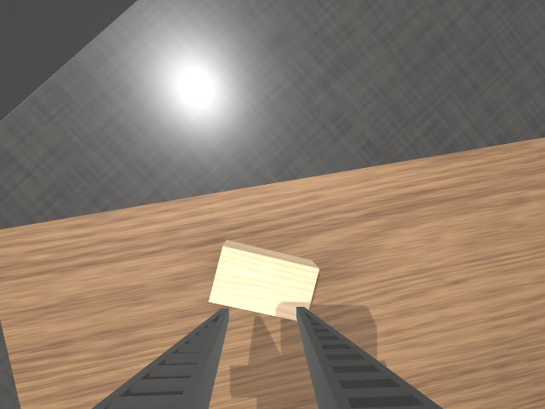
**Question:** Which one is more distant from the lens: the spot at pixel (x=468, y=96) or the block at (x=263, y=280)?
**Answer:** The spot at pixel (x=468, y=96)

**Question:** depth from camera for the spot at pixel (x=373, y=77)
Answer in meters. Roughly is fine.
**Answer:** ~0.19 meters

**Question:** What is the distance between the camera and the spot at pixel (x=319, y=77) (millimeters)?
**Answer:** ~182 millimeters

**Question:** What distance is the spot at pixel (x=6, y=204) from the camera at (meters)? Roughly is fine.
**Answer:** ~0.17 meters

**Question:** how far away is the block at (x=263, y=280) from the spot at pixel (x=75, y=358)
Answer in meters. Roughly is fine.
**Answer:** ~0.15 meters

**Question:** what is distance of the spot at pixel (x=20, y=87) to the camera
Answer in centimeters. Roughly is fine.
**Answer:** ~78 centimeters

